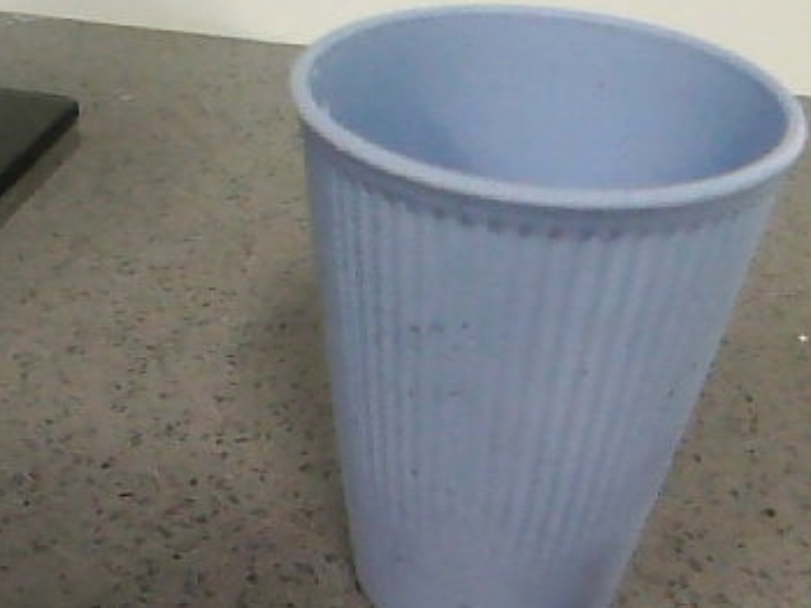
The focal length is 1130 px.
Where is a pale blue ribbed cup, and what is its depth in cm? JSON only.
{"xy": [445, 140], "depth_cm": 21.9}
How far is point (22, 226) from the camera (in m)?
0.355
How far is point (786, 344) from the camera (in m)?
0.322
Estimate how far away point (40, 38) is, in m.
0.486
